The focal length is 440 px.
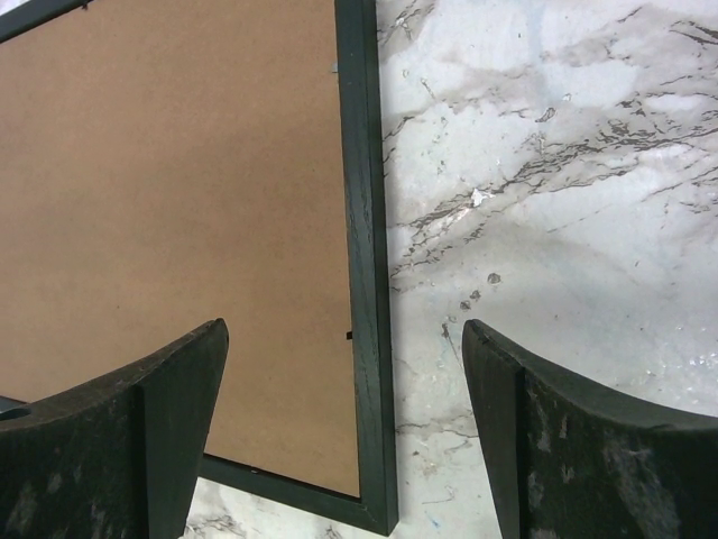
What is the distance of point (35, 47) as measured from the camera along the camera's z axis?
0.329 m

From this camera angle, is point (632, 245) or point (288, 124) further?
point (288, 124)

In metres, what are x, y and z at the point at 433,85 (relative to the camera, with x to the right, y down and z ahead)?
(0.033, -0.087, 0.204)

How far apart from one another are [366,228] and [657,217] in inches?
4.79

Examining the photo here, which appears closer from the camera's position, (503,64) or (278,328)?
(503,64)

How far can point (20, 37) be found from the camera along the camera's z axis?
0.336m

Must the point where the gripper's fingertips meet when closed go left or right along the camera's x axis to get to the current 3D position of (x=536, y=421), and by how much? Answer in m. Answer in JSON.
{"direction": "right", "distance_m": 0.041}

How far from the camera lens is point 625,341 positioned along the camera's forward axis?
179 millimetres

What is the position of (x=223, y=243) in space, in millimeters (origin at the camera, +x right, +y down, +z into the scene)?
(-83, -18, 262)

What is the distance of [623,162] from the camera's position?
0.173 meters

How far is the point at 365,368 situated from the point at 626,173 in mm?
145

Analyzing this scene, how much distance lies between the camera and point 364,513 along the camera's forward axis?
23.3cm

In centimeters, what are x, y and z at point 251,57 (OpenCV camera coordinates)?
(-6.0, -11.7, 23.7)

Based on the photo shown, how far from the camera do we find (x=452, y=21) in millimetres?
196

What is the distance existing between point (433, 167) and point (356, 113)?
4.5 cm

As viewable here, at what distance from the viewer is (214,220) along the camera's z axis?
0.264 m

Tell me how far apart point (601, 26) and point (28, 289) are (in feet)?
1.464

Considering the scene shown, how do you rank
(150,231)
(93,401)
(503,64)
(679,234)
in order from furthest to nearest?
(150,231), (503,64), (679,234), (93,401)

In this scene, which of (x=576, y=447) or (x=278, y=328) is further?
(x=278, y=328)

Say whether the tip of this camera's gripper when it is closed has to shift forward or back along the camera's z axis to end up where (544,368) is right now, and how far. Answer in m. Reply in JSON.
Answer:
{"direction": "back", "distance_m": 0.051}

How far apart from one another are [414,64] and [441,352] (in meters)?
0.139

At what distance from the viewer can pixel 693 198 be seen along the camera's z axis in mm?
163

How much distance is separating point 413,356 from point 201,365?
0.124 m

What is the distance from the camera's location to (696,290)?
0.546ft

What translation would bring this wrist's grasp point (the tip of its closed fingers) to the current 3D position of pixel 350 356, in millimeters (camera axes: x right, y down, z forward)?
(0, 24, 80)

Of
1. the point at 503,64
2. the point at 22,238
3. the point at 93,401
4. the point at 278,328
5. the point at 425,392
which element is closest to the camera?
the point at 93,401

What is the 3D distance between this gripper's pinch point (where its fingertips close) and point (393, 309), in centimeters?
8.1
